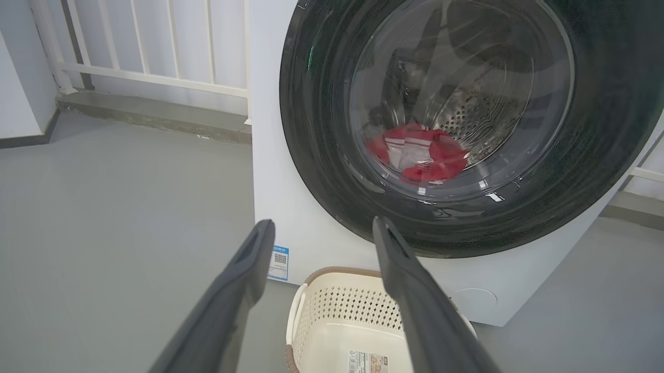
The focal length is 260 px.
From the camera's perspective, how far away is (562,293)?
65.6 centimetres

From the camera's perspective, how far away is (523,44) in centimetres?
30.9

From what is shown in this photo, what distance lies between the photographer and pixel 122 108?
1.09 m

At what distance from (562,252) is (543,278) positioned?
66 millimetres

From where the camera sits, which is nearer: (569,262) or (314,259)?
(314,259)

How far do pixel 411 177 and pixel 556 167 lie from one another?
0.672ft

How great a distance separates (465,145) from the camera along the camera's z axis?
444 mm

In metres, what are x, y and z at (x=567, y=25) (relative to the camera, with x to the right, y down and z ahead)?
(0.267, -0.174, 0.267)

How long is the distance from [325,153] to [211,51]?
0.87 m

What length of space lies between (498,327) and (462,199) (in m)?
0.37

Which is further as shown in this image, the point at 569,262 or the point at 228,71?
the point at 228,71

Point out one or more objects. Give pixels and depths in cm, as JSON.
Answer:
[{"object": "white railing", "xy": [140, 47], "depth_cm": 99.5}]

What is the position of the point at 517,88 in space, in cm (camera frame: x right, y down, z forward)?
(26.7, -13.1, 35.1)

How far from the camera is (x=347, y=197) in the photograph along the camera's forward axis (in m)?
0.40

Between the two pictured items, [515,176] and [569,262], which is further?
[569,262]

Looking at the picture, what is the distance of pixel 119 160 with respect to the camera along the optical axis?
35.05 inches

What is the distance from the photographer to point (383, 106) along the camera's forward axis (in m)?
0.42

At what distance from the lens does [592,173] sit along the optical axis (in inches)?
12.20
